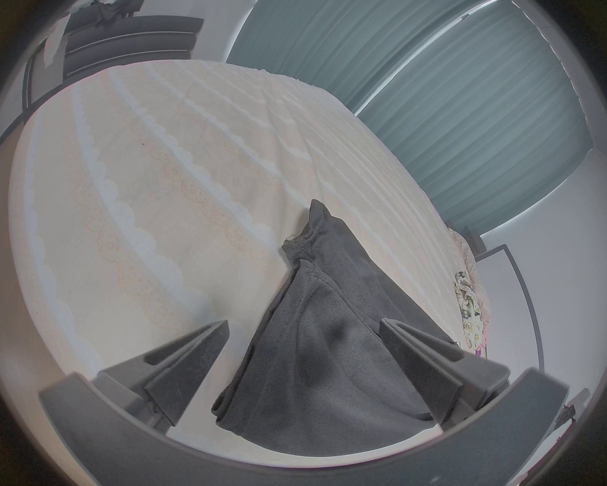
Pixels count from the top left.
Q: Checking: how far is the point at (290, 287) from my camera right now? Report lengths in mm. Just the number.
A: 128
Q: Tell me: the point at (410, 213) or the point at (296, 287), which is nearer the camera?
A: point at (296, 287)
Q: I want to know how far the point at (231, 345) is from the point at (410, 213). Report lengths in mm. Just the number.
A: 564
